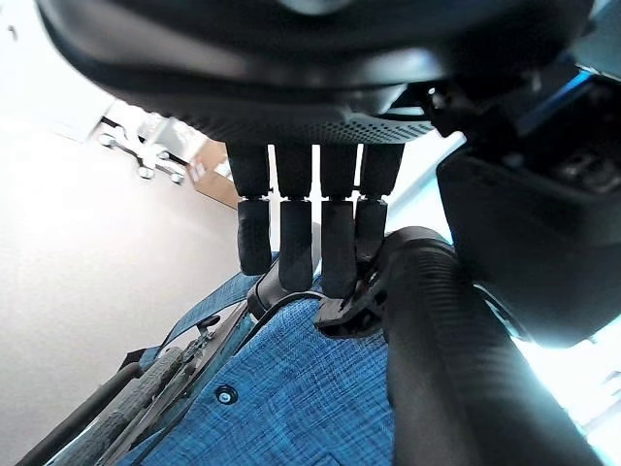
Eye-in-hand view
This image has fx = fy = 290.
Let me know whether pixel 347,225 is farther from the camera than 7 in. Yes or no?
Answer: No.
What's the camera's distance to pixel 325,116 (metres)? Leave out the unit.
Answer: 0.064
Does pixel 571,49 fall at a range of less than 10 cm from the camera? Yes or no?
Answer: Yes.
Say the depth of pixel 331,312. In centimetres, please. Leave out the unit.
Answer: 11.1
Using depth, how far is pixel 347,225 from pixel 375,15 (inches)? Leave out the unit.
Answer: 2.7
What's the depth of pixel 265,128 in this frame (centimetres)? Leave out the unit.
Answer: 7.2
